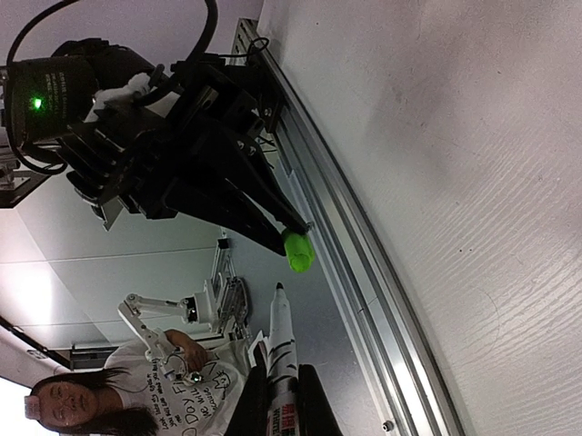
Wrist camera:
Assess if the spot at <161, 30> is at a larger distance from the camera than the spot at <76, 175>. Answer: yes
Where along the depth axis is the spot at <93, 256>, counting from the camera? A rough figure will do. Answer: 156 centimetres
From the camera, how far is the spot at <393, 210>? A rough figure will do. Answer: 26 centimetres
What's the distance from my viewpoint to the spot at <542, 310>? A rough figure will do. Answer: 14 centimetres
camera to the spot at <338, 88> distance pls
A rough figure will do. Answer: 33 centimetres
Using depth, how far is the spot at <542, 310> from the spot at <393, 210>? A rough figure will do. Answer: 15 centimetres
